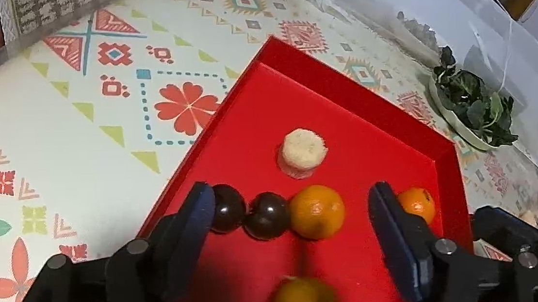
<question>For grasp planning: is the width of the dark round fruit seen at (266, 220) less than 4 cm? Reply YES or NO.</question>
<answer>YES</answer>
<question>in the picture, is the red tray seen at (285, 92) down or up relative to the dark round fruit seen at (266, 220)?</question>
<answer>up</answer>
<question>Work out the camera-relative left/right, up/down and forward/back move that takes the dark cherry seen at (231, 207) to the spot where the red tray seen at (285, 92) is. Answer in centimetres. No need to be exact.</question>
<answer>right by 3; up by 7; forward by 13</answer>
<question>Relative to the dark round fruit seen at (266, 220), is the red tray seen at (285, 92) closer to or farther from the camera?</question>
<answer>farther</answer>
